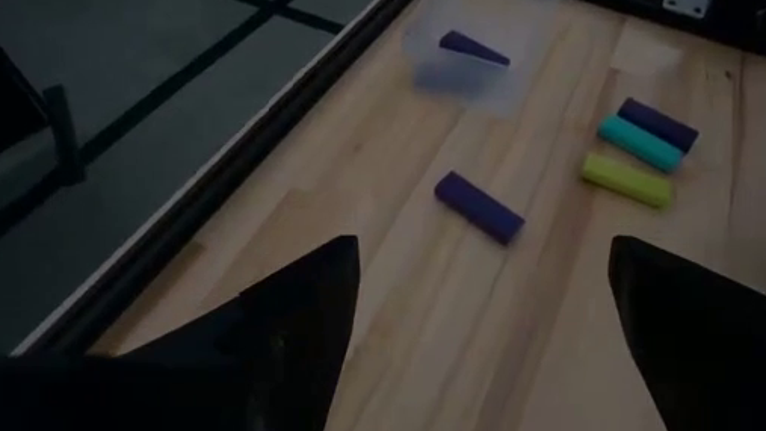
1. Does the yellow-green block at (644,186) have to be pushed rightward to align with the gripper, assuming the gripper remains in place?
no
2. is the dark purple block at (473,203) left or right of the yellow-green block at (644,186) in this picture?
left
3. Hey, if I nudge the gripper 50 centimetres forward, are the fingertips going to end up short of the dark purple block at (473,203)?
no
